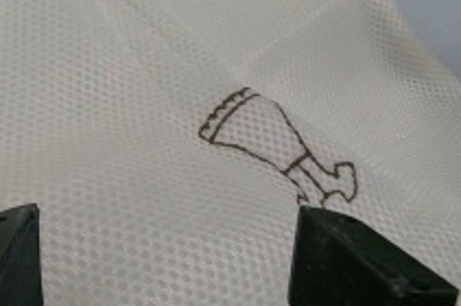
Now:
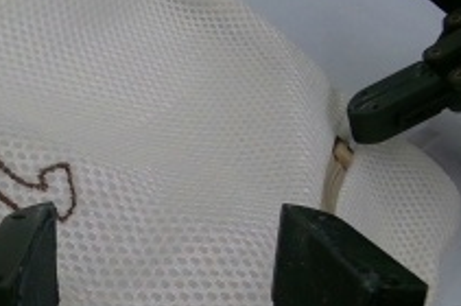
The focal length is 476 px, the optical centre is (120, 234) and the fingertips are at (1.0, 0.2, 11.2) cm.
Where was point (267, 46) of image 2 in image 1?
out of view
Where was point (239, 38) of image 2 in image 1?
[444, 100]
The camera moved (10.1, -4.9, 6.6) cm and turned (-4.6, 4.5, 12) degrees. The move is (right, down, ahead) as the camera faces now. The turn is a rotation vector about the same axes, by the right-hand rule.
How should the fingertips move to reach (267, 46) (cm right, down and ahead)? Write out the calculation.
Same point in image 1: out of view, so can't triangulate
Estimated depth ~ 24.7 cm
Right of the camera = (x - centre x) * depth / focal length = (267 - 120) * 24.7 / 476 = 7.6 cm
Down from the camera = (y - centre y) * depth / focal length = (46 - 234) * 24.7 / 476 = -9.8 cm
Offset = (right, down, depth) - fingertips = (7.6, -9.8, 24.7) - (1.0, 0.2, 11.2) = (6.6, -10.0, 13.5) cm
If I closed now, would that point be between the fingertips? no
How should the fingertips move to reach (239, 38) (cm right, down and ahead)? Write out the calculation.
Same point in image 1: (444, 100)
Lens distortion: small
With the camera's turn undone = (444, 100) rotated by (4.6, -4.5, -12) degrees = (364, 5)
Disparity in x = 364 - 239 = 125 px
Pixels from centre = 364 - 120 = 244 px
Depth = (focal length * move right - pixels from centre * move ahead) / disparity = (476 * 10.1 - 244 * 6.6) / 125 = (4807.6 - 1610.4) / 125 = 3197.2 / 125 = 25.6 cm
Right of the camera = (x - centre x) * depth / focal length = (239 - 120) * 25.6 / 476 = 6.4 cm
Down from the camera = (y - centre y) * depth / focal length = (38 - 234) * 25.6 / 476 = -10.5 cm
Offset = (right, down, depth) - fingertips = (6.4, -10.5, 25.6) - (1.0, 0.2, 11.2) = (5.4, -10.7, 14.4) cm
If I closed now, would that point be between the fingertips? no
